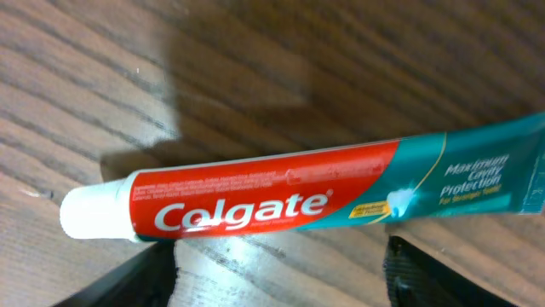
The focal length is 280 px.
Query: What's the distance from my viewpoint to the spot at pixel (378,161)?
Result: I'd estimate 7.5 cm.
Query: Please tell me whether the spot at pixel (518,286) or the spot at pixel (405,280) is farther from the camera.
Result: Probably the spot at pixel (518,286).
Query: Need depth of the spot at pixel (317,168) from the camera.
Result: 7.5 cm from the camera.
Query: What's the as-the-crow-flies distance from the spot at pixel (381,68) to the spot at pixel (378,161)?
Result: approx 2.7 cm
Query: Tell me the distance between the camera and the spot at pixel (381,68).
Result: Roughly 7.9 cm.
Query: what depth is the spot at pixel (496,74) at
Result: Close to 7.9 cm.
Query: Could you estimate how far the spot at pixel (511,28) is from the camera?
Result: The spot at pixel (511,28) sits about 7.4 cm away.
